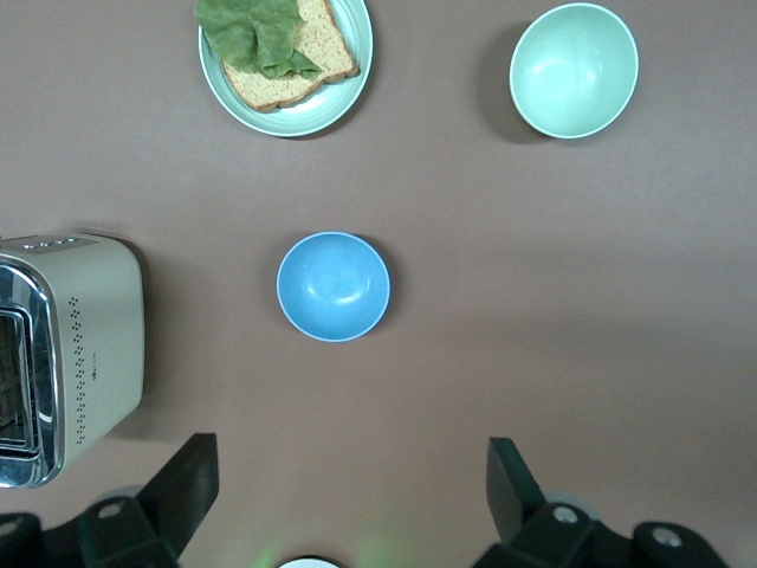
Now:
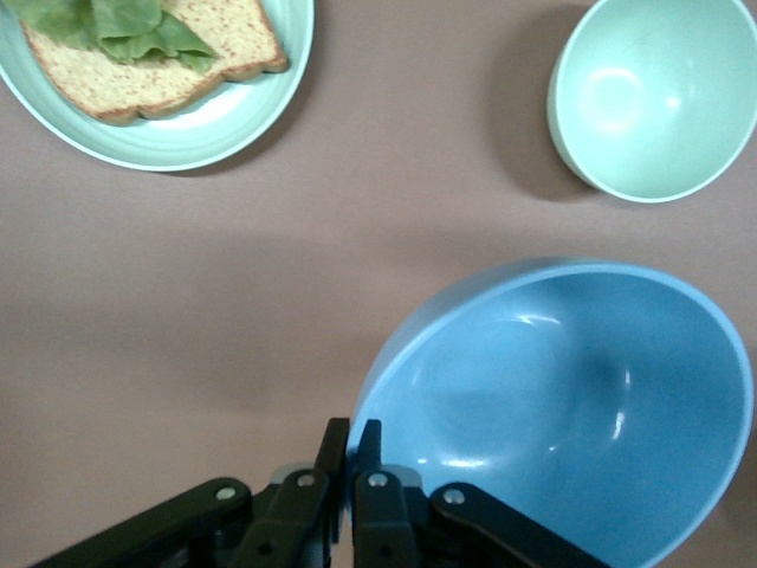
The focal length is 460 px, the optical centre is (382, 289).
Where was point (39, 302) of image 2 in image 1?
[222, 216]
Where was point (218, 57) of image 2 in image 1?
[321, 71]
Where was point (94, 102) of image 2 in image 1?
[256, 100]
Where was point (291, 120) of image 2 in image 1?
[361, 103]
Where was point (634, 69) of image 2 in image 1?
[568, 58]
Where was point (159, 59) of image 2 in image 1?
[290, 75]
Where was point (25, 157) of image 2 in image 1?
[216, 134]
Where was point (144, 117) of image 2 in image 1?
[281, 107]
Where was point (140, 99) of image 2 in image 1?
[280, 97]
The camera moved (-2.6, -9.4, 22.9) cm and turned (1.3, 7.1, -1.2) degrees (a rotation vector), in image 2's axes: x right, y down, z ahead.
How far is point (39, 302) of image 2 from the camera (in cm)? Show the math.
In image 1: (222, 216)
Lens distortion: small
Without the rotation = (222, 216) rotated by (-1.3, -7.1, 1.2) degrees = (157, 219)
Shift in x = 157 − 39 = 118 px
Pixels from centre = 157 − 382 = -225 px
Depth = (focal length × move right − pixels from centre × move ahead) / shift = (460 × (-2.6) − (-225) × 22.9) / 118 = (-1196 − (-5152.5)) / 118 = 3956.5 / 118 = 33.5 cm
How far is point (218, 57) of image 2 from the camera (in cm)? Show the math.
In image 1: (321, 71)
Lens distortion: small
Without the rotation = (321, 71) rotated by (-1.3, -7.1, 1.2) degrees = (267, 77)
Shift in x = 267 − 218 = 49 px
Pixels from centre = 267 − 382 = -115 px
Depth = (focal length × move right − pixels from centre × move ahead) / shift = (460 × (-2.6) − (-115) × 22.9) / 49 = (-1196 − (-2633.5)) / 49 = 1437.5 / 49 = 29.3 cm
